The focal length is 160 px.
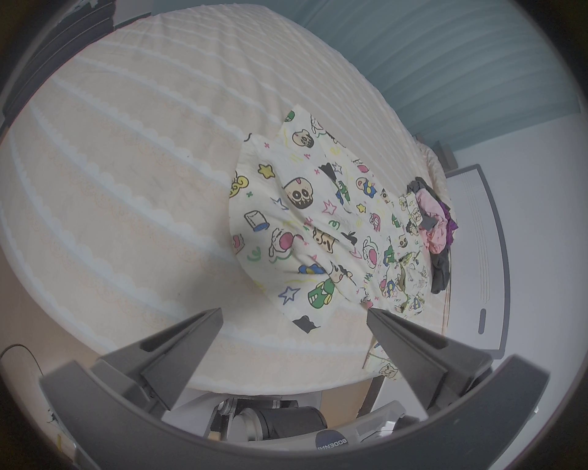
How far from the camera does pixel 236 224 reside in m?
0.178

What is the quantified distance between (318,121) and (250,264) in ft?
1.051

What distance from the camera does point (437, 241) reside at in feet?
1.699

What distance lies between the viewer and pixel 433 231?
488 mm

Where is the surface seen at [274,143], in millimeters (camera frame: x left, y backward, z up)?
(28, -218, 137)

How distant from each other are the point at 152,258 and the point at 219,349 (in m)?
0.119

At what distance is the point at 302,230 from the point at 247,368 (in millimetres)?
190

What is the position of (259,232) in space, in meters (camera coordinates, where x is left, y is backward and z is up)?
(0.040, -0.190, 0.003)

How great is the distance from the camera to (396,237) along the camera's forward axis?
1.127ft

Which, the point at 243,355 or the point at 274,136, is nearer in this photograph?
the point at 243,355

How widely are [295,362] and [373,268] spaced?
0.703 feet

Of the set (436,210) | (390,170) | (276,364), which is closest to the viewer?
(276,364)

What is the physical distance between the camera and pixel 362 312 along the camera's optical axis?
0.877 ft

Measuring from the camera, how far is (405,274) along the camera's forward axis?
0.391 meters

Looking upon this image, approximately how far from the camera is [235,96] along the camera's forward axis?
200mm

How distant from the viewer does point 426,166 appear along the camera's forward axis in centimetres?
88.6

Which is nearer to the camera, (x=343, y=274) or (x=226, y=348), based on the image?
(x=226, y=348)

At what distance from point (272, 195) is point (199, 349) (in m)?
0.184

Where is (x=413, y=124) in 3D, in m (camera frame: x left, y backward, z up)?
(-1.107, -1.049, 1.008)

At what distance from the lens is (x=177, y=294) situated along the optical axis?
0.132 m

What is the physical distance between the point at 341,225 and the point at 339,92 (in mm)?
472

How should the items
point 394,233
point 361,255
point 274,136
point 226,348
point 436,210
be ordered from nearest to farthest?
point 226,348 → point 274,136 → point 361,255 → point 394,233 → point 436,210
